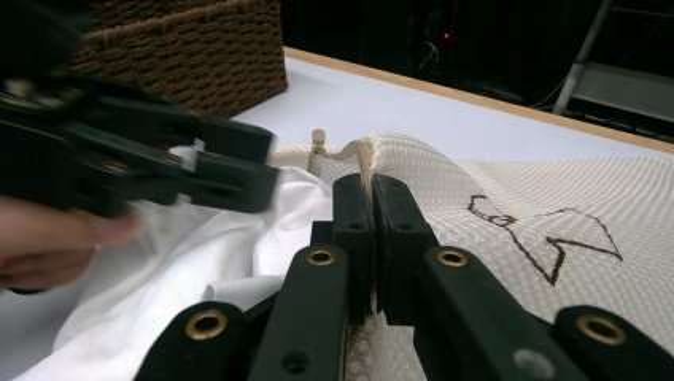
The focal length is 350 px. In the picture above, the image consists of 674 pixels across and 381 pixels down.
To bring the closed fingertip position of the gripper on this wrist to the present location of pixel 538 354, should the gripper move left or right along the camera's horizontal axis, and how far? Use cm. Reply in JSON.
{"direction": "right", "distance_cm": 1.9}

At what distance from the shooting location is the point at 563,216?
0.26 m

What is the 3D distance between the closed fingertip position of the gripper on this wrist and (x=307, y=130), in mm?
290

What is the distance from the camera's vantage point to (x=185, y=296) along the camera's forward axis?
17.6cm

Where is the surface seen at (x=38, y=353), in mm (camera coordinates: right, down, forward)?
(-172, 94, 199)

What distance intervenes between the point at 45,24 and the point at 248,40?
286 millimetres

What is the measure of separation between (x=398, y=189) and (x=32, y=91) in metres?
0.16

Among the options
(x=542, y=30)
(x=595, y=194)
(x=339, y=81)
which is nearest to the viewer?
(x=595, y=194)

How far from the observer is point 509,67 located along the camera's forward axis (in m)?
1.71

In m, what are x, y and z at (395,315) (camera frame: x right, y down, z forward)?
(0.014, 0.029, 0.081)

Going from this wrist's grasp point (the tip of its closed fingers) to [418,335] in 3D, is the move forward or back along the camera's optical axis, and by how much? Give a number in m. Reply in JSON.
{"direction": "back", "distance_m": 0.037}

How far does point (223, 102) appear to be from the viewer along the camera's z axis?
400 mm

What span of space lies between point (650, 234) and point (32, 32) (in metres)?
0.38

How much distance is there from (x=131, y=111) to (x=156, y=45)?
0.18 metres

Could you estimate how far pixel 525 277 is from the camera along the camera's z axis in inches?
7.98

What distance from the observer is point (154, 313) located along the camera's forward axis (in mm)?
173

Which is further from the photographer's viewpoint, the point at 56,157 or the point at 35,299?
the point at 35,299

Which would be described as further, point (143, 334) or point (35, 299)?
point (35, 299)

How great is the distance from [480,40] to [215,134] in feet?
5.79

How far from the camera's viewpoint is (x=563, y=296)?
7.93 inches

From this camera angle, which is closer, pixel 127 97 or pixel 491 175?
pixel 127 97

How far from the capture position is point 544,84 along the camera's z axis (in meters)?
1.57

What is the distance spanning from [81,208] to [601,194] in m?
0.35

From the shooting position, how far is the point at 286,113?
42.5 centimetres

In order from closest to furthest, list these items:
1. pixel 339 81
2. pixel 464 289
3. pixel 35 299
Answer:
pixel 464 289 < pixel 35 299 < pixel 339 81

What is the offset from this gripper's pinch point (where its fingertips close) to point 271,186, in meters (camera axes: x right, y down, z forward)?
(-0.038, -0.008, 0.044)

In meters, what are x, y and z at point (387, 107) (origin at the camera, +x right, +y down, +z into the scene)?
(0.064, -0.104, 0.433)
